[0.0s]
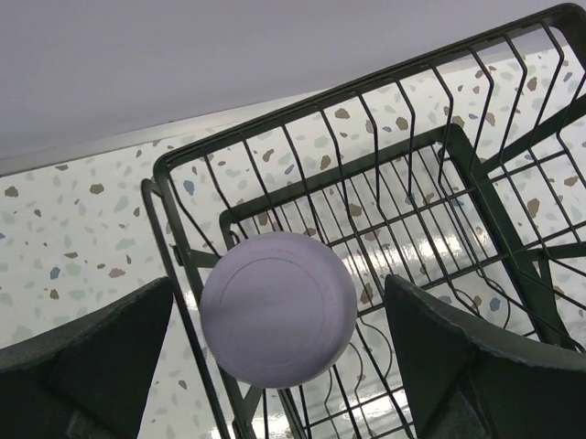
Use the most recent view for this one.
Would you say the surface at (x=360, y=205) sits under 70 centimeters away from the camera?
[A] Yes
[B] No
[A]
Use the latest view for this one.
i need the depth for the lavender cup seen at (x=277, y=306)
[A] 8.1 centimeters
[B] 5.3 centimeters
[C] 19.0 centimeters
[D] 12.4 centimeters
[D]
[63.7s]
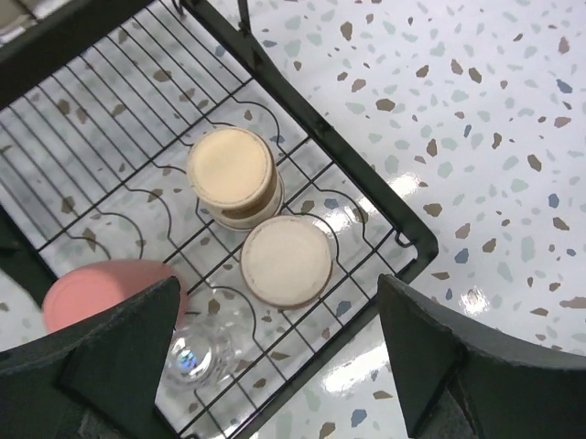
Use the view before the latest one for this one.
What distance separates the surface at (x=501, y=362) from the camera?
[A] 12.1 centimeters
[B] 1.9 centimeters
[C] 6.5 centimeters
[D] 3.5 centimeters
[C]
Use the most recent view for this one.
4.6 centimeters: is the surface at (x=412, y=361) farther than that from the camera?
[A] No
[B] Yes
[B]
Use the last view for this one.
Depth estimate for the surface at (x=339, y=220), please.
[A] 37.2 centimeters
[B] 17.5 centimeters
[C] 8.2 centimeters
[A]
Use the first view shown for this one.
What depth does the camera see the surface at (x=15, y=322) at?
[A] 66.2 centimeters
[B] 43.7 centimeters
[B]
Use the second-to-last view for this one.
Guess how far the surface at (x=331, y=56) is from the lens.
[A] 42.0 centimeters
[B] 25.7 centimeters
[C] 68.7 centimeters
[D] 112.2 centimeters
[A]
